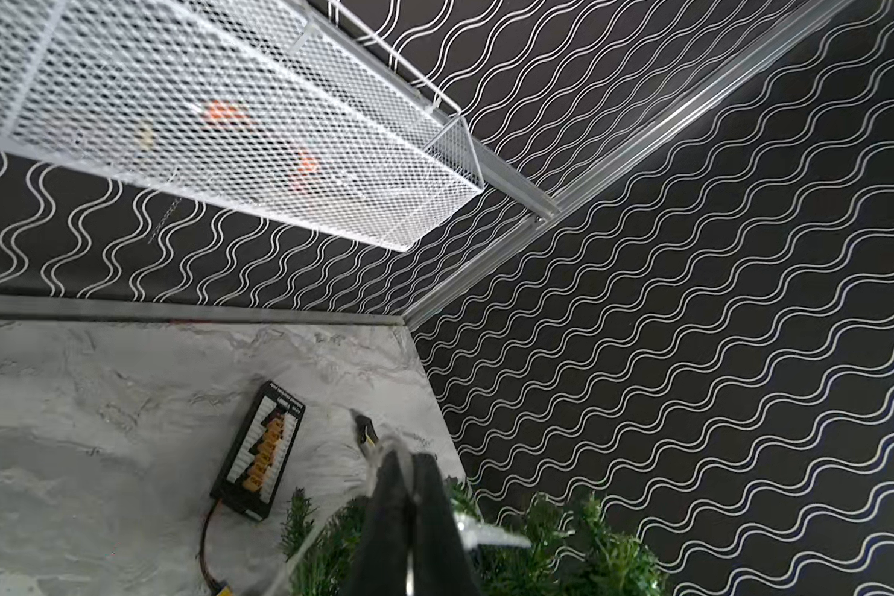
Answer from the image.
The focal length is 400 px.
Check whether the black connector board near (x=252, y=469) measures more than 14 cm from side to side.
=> No
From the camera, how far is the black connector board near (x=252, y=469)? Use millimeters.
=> Around 475 mm
